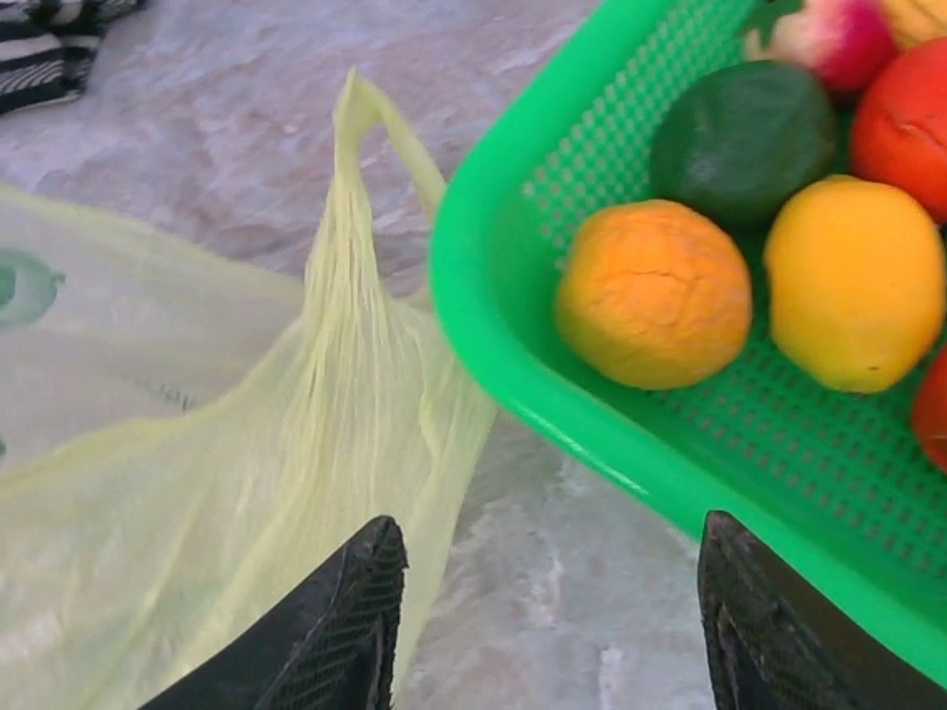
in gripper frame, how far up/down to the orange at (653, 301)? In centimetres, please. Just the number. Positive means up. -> -2.1
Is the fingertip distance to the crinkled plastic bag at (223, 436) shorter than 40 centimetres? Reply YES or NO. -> YES
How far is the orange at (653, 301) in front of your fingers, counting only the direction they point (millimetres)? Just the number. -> 130
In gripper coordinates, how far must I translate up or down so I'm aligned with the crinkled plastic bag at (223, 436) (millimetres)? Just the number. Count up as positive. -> -91
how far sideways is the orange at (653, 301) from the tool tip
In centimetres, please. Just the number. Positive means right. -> 3.5
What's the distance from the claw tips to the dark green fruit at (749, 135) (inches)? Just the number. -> 7.9
